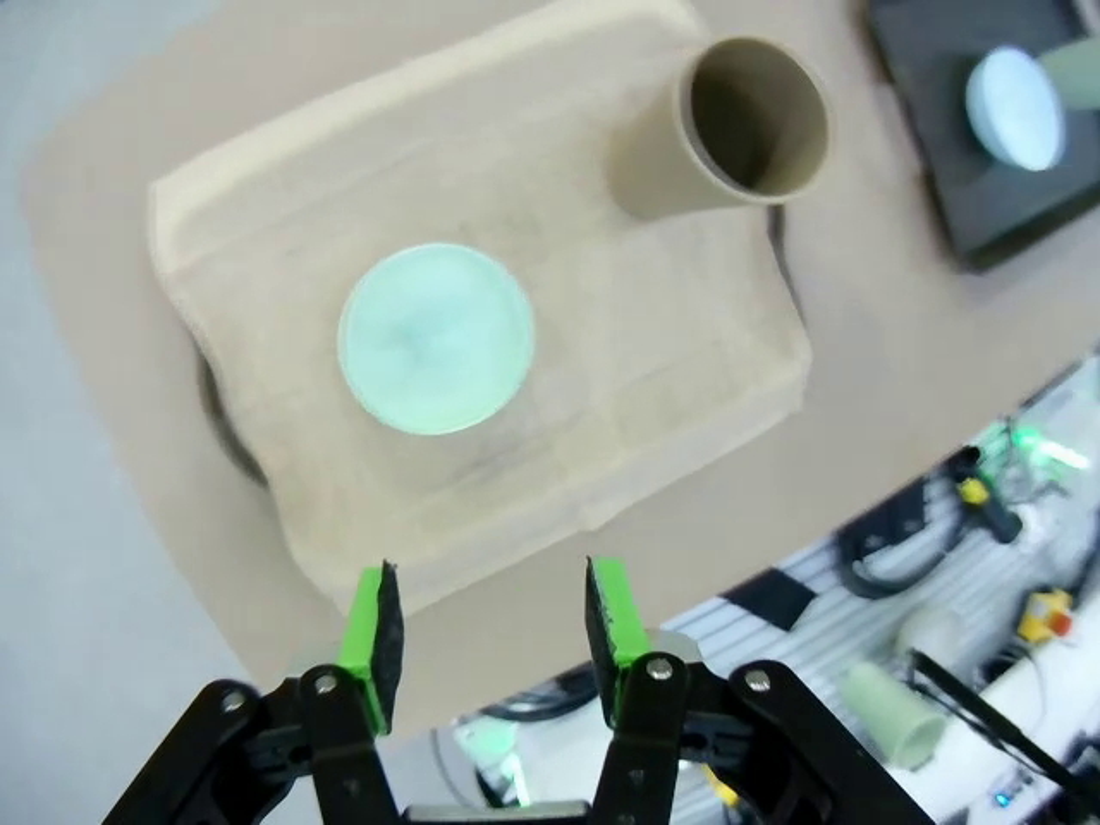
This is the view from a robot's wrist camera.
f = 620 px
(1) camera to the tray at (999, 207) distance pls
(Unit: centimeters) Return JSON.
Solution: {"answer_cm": 45.5}
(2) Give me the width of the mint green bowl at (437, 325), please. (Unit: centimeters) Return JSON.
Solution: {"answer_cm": 12.1}
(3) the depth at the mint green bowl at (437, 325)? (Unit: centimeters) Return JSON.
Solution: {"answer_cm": 38.1}
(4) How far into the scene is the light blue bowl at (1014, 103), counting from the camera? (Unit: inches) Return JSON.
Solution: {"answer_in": 14.8}
